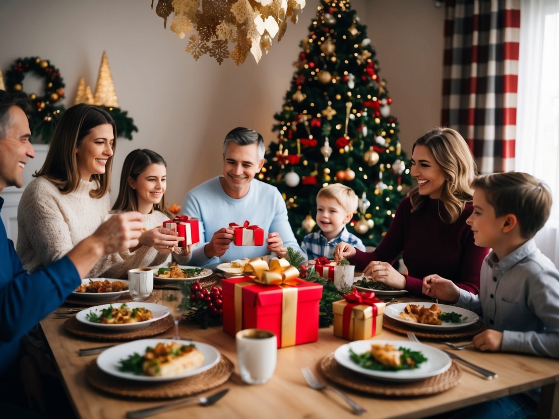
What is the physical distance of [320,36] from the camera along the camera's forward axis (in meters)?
4.63

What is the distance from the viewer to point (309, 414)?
44.9 inches

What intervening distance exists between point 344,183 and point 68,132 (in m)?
2.59

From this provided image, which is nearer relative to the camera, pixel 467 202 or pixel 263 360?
pixel 263 360

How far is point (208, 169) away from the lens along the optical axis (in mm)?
5493

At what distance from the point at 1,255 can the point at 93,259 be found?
0.40 metres

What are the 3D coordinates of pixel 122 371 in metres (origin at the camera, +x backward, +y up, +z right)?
(-1.27, -0.39, -0.38)

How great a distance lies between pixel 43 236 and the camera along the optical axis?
2.20m

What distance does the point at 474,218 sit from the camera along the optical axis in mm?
1770

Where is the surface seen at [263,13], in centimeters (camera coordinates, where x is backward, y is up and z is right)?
(-178, 66, -5)

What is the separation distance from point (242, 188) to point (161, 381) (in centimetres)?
185

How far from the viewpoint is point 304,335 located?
158cm

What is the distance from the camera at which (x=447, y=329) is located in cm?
165

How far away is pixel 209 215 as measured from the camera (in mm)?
3012

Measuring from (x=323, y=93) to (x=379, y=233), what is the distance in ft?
4.36

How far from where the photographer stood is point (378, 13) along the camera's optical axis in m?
5.80

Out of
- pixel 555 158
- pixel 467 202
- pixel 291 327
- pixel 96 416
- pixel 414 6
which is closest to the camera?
pixel 96 416

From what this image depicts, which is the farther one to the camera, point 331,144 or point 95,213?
point 331,144

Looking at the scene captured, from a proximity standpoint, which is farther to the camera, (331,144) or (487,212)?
(331,144)

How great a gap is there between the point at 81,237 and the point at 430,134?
1.65m

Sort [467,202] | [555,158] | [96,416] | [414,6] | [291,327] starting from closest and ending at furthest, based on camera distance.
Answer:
[96,416]
[291,327]
[467,202]
[555,158]
[414,6]

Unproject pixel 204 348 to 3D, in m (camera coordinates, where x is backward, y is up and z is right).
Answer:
(-1.42, -0.37, -0.20)

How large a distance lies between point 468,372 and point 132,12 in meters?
4.66
